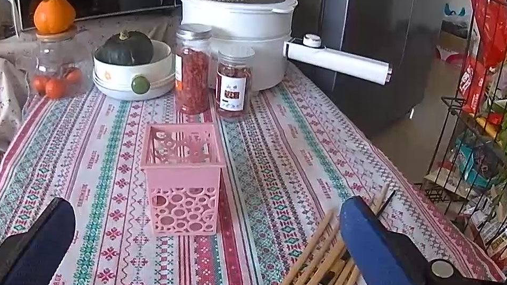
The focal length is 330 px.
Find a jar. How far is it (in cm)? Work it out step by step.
Pixel: (192, 52)
Opposite edges: (191, 115), (193, 23)
Apparent span = sqrt((193 - 191)**2 + (115 - 23)**2) = 92 px
Physical span ~ 15.7 cm
Depth = focal length * physical span / apparent span = 330 * 15.7 / 92 = 56.3 cm
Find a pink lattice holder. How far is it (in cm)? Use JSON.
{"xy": [187, 198], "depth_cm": 31.1}
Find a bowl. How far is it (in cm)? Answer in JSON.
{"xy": [119, 78], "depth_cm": 55.8}
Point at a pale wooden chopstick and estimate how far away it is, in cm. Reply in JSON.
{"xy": [287, 282], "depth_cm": 27.7}
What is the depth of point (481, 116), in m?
0.358
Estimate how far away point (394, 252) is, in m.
0.076
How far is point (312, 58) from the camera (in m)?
0.594
